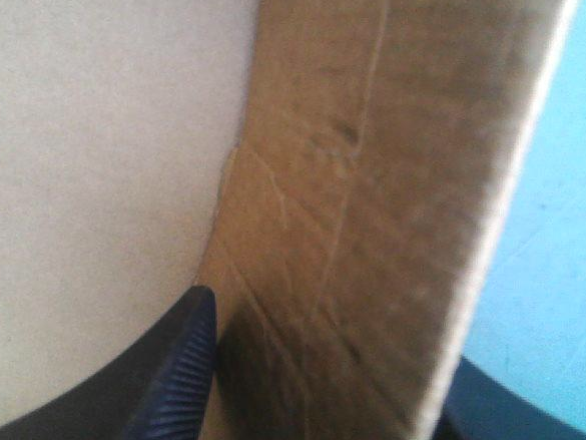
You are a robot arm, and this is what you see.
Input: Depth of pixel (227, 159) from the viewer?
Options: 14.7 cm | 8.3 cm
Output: 14.7 cm
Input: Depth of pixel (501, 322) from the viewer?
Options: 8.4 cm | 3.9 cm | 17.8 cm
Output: 17.8 cm
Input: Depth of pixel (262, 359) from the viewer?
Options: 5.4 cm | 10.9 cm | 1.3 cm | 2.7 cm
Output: 10.9 cm
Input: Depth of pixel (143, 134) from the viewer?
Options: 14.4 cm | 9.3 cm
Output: 14.4 cm
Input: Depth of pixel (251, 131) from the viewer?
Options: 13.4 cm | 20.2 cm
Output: 13.4 cm
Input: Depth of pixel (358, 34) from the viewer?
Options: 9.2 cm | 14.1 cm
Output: 9.2 cm
